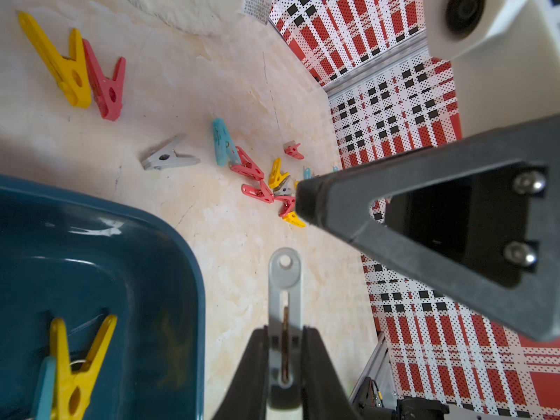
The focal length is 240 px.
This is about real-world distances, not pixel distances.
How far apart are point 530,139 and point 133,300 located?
0.714ft

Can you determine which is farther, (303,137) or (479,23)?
(303,137)

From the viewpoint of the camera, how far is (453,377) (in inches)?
23.24

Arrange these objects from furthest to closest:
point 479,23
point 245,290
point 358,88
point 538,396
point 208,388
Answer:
point 358,88
point 538,396
point 245,290
point 208,388
point 479,23

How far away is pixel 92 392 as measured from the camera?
142 mm

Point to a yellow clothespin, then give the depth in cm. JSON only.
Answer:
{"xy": [74, 384], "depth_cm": 12.9}

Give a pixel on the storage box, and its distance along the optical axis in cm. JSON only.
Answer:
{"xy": [194, 291], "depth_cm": 14.6}

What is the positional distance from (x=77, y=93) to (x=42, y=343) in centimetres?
14.6

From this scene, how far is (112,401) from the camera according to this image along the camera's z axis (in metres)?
0.149

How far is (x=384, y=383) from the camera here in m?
0.577

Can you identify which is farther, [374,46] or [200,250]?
[374,46]

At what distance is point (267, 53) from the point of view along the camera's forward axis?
456 mm

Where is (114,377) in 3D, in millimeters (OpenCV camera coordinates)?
(-105, 99, 152)

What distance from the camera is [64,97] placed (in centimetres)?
16.6

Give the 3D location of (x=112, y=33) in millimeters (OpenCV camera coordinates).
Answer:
(-145, -143, 205)

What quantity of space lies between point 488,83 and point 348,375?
477 millimetres

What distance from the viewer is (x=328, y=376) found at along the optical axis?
0.069 metres

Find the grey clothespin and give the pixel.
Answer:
(285,276)

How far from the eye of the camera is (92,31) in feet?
0.629
